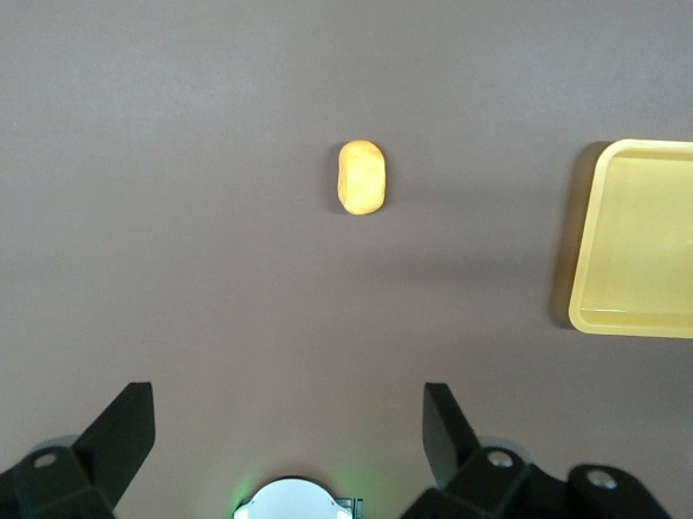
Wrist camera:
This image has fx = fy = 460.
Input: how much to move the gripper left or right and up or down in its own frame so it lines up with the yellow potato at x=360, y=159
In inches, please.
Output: 2.3 in right and 4.9 in up
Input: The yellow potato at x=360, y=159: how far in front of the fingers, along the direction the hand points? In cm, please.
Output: 39.5 cm
